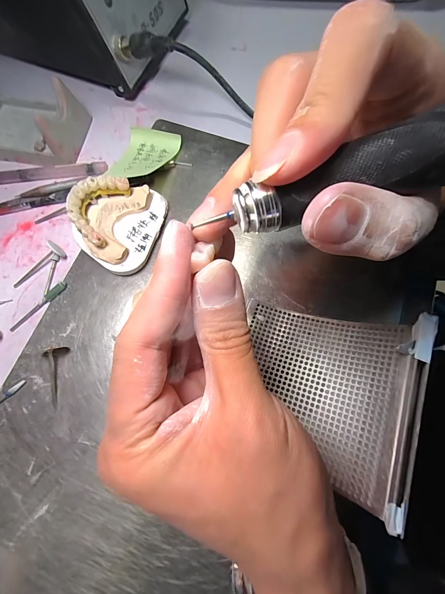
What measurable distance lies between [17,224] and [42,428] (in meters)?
0.174

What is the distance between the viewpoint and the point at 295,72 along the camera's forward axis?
0.086 m

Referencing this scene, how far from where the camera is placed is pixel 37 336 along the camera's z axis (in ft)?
0.699

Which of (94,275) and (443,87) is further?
(94,275)

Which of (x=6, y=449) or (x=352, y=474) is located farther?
(x=6, y=449)

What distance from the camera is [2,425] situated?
194 millimetres

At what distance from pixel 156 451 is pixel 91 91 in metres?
0.356

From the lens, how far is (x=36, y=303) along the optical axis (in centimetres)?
22.0

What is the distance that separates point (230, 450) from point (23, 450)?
183mm

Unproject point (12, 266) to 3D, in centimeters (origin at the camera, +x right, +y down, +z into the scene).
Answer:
(-17.8, -2.6, 23.1)

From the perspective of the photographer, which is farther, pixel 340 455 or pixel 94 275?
pixel 94 275

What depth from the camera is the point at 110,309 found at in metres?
0.219

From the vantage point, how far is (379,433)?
0.475 feet

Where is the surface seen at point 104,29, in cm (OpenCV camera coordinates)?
(-10.1, -22.9, 23.4)

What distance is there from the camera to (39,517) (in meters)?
0.178

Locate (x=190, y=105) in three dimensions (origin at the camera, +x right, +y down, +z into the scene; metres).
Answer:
(-0.034, -0.200, 0.285)

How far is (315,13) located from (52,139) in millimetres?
347

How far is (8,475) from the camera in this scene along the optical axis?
0.185 metres

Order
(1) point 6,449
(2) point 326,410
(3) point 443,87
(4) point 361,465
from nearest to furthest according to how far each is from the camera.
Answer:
1. (3) point 443,87
2. (4) point 361,465
3. (2) point 326,410
4. (1) point 6,449

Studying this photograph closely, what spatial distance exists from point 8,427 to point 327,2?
21.41 inches

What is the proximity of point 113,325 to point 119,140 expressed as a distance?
0.188m

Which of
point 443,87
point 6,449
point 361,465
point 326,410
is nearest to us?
point 443,87

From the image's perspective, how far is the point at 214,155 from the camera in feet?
0.872
